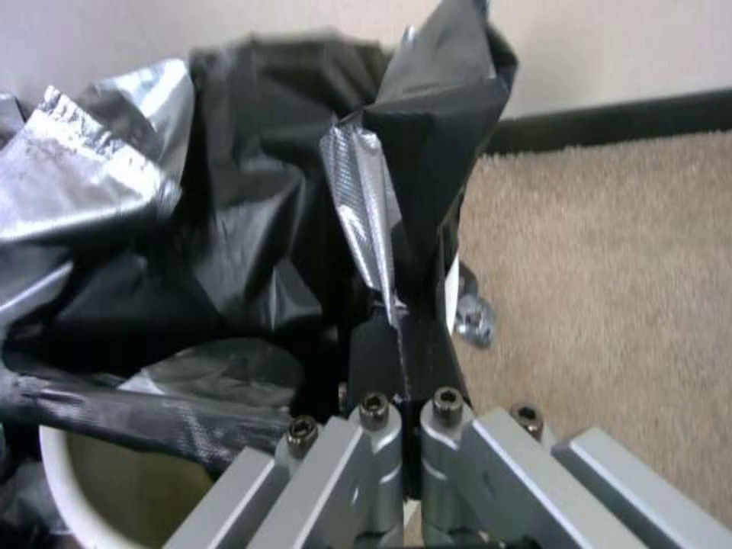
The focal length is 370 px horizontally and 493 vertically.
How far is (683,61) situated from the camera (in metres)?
0.52

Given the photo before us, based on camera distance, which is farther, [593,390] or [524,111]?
[524,111]

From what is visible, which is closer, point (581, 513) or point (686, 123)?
point (581, 513)

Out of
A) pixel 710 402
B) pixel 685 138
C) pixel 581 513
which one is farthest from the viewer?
pixel 685 138

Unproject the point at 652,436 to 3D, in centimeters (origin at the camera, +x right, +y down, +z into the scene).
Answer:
(29.9, 12.4, 38.5)

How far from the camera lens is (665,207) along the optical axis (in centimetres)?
49.4

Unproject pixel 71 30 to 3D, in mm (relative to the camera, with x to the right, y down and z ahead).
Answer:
(-406, -256, 510)

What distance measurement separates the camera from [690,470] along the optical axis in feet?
1.20

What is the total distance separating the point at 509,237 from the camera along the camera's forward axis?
51.8cm

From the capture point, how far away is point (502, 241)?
1.699ft

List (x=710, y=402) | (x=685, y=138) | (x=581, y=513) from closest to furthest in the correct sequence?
(x=581, y=513) → (x=710, y=402) → (x=685, y=138)

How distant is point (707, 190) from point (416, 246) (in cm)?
57.6

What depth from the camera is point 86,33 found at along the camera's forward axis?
511 mm

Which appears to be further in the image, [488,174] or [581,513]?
[488,174]

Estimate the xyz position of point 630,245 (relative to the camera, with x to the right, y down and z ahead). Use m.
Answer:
(0.344, -0.032, 0.480)

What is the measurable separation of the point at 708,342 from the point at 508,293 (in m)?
0.21

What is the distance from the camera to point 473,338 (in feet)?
1.50

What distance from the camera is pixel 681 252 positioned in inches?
18.24

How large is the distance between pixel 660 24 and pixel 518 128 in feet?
0.63

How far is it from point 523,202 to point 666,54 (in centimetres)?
23.9

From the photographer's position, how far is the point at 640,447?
0.38 meters

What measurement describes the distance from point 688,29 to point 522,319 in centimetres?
36.5

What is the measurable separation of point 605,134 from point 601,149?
0.071 ft
